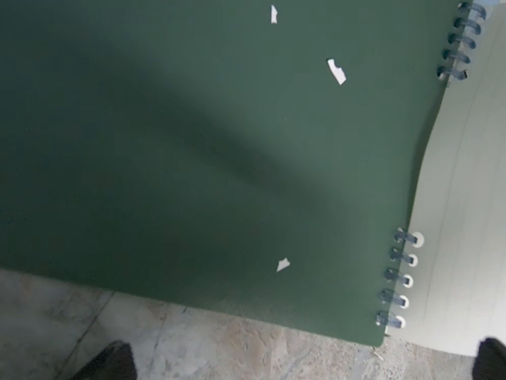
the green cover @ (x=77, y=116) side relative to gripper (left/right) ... left
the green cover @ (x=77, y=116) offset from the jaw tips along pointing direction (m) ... 0.030
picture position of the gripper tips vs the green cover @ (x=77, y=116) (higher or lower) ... lower
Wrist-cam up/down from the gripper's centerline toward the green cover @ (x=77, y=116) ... up
